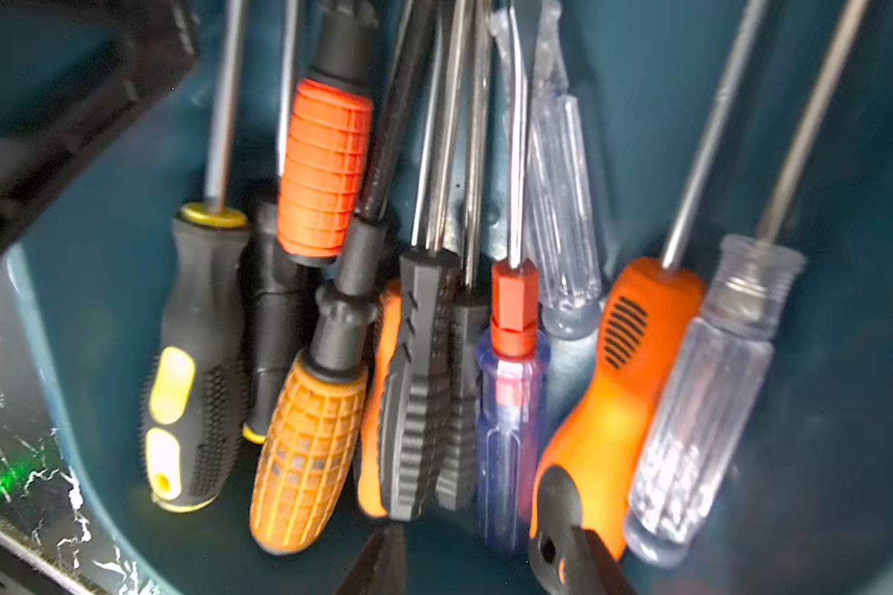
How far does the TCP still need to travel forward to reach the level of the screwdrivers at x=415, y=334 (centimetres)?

Approx. 4.4 centimetres.

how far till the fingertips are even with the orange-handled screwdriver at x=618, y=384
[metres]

0.030 metres along the approach axis.

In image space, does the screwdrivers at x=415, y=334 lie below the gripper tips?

No.

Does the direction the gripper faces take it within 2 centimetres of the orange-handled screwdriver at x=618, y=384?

no

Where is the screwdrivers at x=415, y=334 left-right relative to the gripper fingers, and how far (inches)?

Roughly 0.8 inches left for the screwdrivers at x=415, y=334.

